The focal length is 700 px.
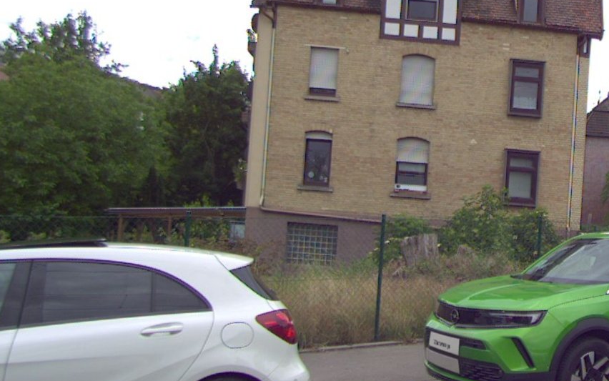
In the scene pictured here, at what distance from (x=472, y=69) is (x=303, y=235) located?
8483mm

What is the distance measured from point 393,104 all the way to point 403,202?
343cm

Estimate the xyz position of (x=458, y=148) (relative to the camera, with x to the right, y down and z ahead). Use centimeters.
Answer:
(559, -151, 2517)

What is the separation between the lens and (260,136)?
85.8 ft

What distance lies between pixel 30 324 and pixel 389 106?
22115mm

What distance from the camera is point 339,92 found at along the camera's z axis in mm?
25862

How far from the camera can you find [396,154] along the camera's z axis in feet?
83.8

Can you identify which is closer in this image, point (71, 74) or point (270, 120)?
point (270, 120)

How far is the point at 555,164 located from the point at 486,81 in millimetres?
3868

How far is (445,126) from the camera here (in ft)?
82.9

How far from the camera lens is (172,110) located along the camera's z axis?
59.0m

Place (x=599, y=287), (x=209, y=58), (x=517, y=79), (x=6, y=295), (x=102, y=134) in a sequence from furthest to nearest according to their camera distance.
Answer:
(x=209, y=58) > (x=102, y=134) > (x=517, y=79) > (x=599, y=287) > (x=6, y=295)

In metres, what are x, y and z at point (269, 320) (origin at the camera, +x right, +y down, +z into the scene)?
(-0.21, 0.81, 4.71)

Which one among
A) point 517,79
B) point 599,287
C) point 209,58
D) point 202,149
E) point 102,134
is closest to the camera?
point 599,287

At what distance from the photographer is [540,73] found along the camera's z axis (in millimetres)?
24769

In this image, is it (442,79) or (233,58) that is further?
(233,58)

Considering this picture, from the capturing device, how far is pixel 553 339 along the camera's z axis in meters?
5.16

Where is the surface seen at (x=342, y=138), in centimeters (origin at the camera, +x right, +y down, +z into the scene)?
(144, -180, 2574)

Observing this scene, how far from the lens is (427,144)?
83.0 ft

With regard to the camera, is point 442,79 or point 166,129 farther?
point 166,129

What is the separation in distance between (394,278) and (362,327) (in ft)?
6.67

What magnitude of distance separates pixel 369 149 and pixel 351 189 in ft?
5.09

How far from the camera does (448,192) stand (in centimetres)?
2512
